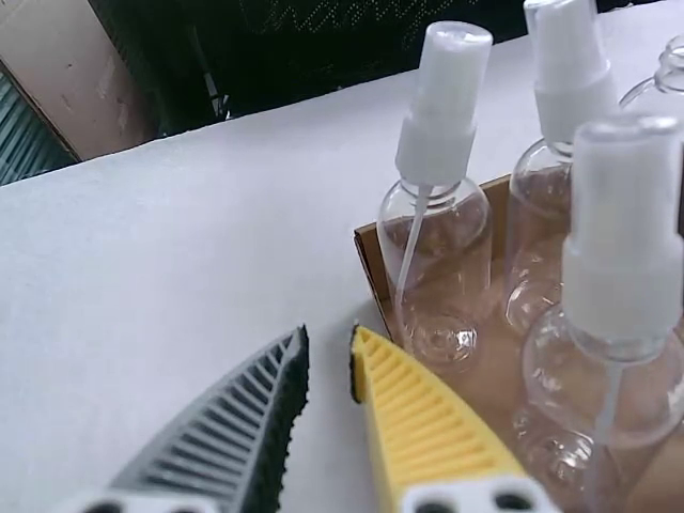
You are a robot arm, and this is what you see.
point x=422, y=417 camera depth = 96 mm
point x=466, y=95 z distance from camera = 133 mm
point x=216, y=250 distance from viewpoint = 310 mm
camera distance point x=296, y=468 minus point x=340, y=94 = -193 mm
